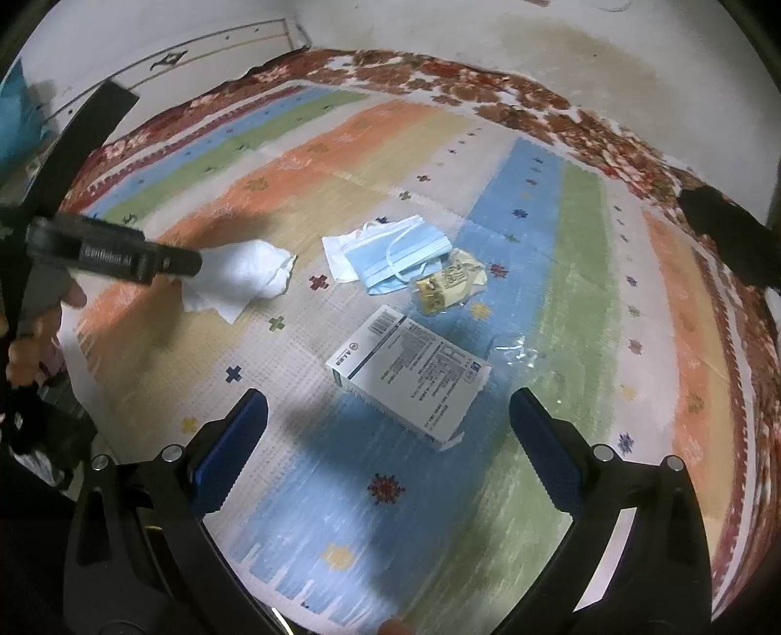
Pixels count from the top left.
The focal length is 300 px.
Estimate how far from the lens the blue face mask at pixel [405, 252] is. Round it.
roughly 27 centimetres

